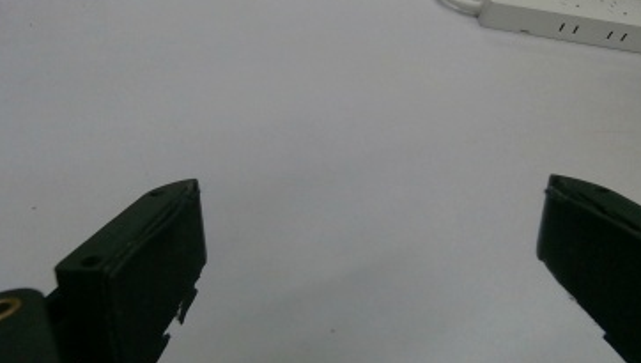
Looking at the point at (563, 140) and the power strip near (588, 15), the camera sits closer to the point at (563, 140).
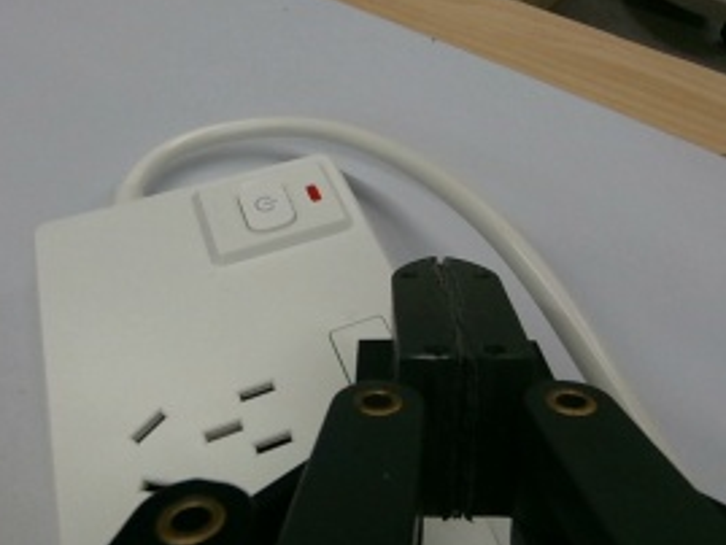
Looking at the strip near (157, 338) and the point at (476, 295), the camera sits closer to the point at (476, 295).
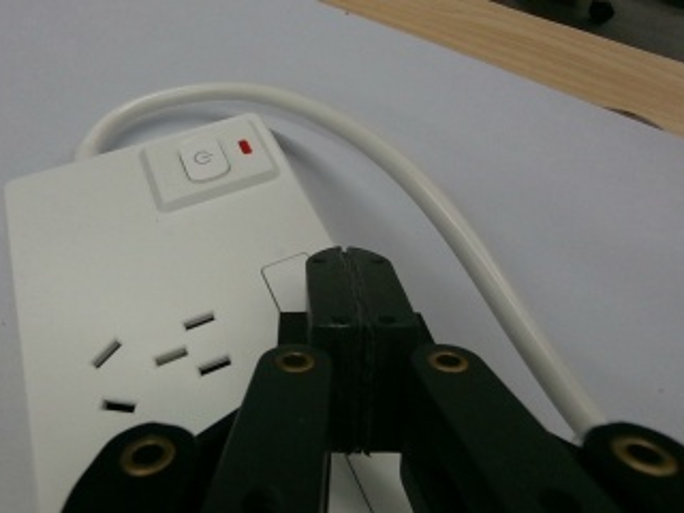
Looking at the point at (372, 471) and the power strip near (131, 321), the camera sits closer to the point at (372, 471).
